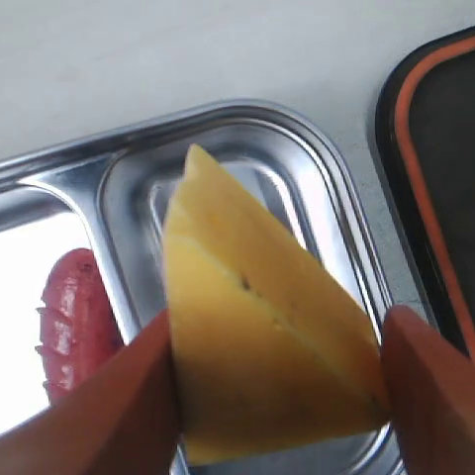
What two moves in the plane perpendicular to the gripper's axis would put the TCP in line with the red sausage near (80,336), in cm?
left by 7.9 cm and down by 3.9 cm
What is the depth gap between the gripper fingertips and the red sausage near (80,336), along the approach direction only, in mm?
60 mm
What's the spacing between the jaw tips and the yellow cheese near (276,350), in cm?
2.3 cm
